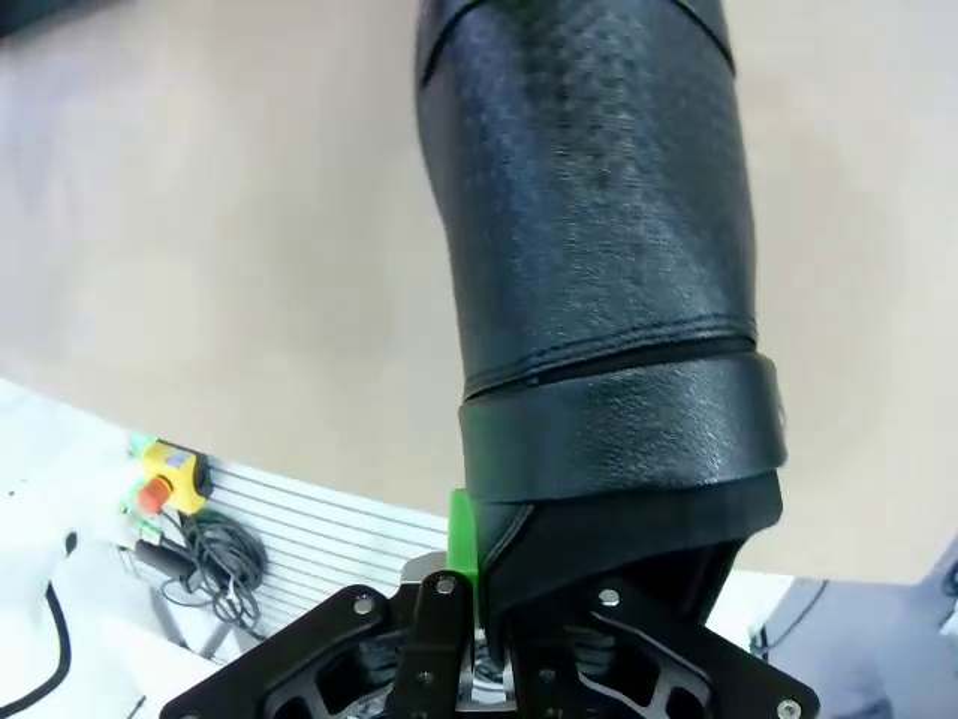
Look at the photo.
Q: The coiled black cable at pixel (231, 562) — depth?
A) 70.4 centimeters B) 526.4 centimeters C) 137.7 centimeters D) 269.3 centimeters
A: A
